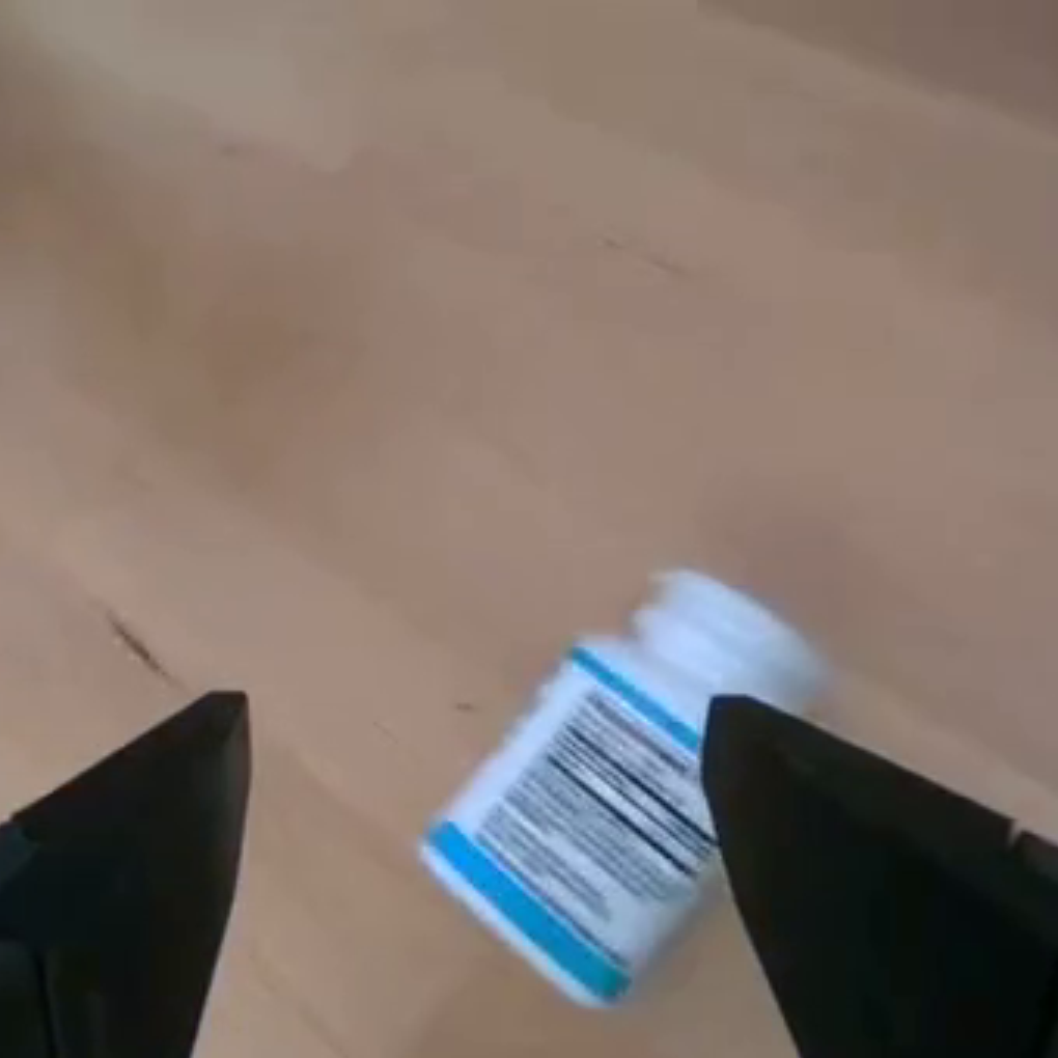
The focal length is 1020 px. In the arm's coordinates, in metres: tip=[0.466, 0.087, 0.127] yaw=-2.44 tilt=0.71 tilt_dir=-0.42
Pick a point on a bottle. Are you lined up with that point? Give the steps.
Bottle: pixel (567, 844)
Spot straight below the gripper: (628, 784)
Offset right in the picture: about -0.013 m
Offset up in the picture: about -0.012 m
Picture right, in the arm's axes = (cos(yaw), sin(yaw)) = (cos(-2.44), sin(-2.44)) = (-0.764, -0.645)
Picture up, in the arm's axes = (-sin(yaw), cos(yaw)) = (0.645, -0.764)
Move = offset right * picture right + offset up * picture up = -0.013 * (-0.764, -0.645) + (-0.012) * (0.645, -0.764) = (0.002, 0.018) m
Target = tip + move = (0.466, 0.087) + (0.002, 0.018) = (0.468, 0.105) m
Length of the move = sqrt(0.002^2 + 0.018^2) = 0.018 m
Lined up (within 0.02 m)? 0.018 < 0.02, so yes
